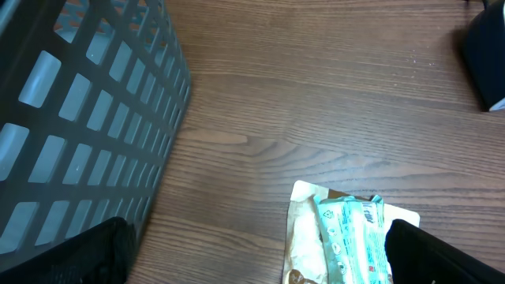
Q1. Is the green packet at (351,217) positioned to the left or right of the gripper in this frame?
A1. right

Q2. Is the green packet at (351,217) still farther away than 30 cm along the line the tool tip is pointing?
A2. No

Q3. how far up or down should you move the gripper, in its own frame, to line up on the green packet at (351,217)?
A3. 12.8 cm down

